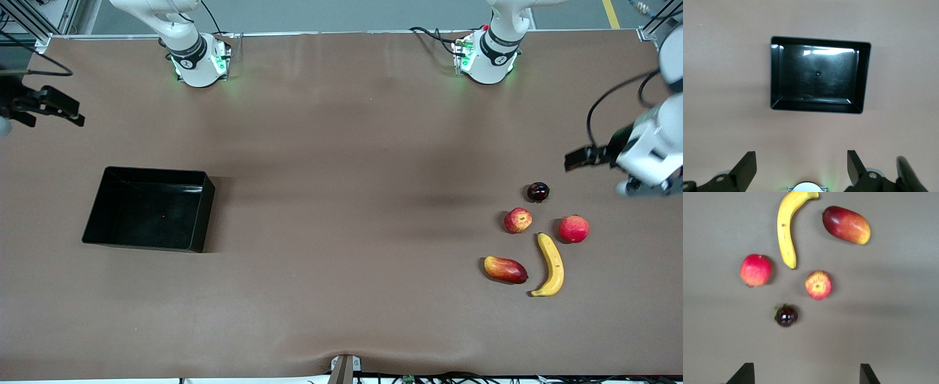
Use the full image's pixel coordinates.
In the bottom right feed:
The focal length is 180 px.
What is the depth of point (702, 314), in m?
0.536
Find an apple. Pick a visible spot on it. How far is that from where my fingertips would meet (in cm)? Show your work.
Where the fingertips would meet: at (807, 372), depth ≈ 16.4 cm
Apple: at (818, 284), depth ≈ 43.2 cm
Ahead = object depth - fingertip depth = 43.2 - 16.4 = 26.8 cm
Right of the fingertips ≈ 1.2 cm
Down from the fingertips ≈ -11.1 cm
Distance = √(ahead² + right² + down²) = √(26.8² + 1.2² + (-11.1)²) = 29.0 cm
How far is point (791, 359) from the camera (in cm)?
56.7
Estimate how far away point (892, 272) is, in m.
0.476
